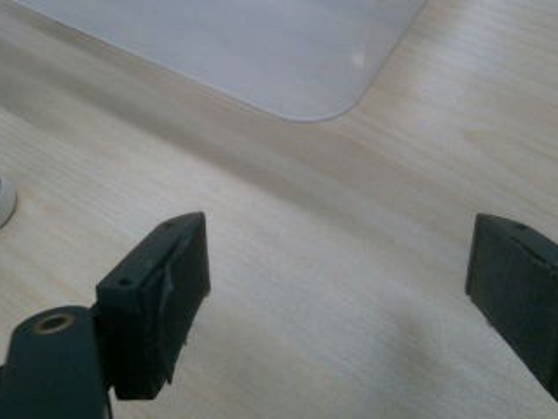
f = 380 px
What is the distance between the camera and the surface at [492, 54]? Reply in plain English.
Close to 7.3 inches.

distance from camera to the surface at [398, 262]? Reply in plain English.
Close to 5.3 inches.

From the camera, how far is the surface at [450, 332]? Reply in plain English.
About 4.8 inches.

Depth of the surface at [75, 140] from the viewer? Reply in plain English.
6.6 inches from the camera.

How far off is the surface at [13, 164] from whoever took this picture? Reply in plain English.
About 6.3 inches.

